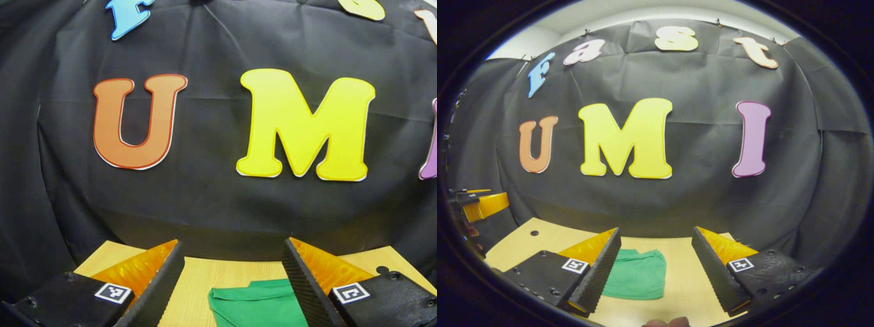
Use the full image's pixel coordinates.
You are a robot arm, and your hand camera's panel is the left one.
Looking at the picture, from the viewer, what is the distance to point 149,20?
0.515 m

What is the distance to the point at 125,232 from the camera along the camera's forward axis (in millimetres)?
607

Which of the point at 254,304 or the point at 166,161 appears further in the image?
the point at 166,161

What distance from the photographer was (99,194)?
1.939 ft

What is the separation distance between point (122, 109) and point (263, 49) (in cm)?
45.3

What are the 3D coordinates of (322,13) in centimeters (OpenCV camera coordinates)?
(32.4, -56.4, 42.1)

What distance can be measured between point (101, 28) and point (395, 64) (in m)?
1.118

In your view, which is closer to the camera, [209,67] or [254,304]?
[254,304]

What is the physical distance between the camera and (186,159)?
20.90 inches

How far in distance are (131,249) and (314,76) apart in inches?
32.66

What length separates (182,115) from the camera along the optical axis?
522mm

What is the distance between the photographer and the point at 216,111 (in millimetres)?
509

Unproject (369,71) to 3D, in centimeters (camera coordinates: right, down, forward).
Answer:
(45.3, -32.3, 43.3)

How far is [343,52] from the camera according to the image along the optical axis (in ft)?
1.433

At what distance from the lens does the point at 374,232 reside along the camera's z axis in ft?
1.630

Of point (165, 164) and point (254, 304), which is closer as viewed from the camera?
point (254, 304)

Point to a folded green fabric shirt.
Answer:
(261, 321)

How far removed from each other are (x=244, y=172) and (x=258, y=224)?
0.551 ft
